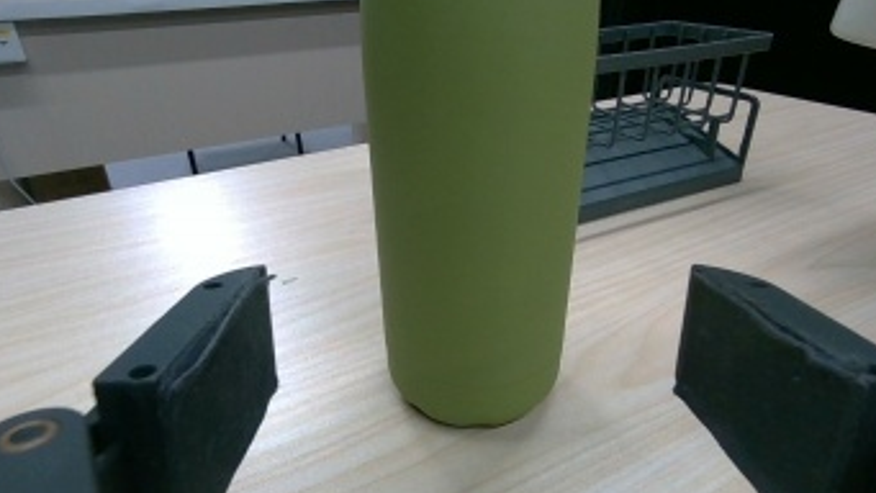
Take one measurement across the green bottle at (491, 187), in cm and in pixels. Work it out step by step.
True size ≈ 6.7 cm
Edge pixels: (373, 187), (579, 187)
Size in pixels = 579 - 373 = 206 px
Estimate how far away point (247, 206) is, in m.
0.412
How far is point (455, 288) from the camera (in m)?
0.183
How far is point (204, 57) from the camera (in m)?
1.413
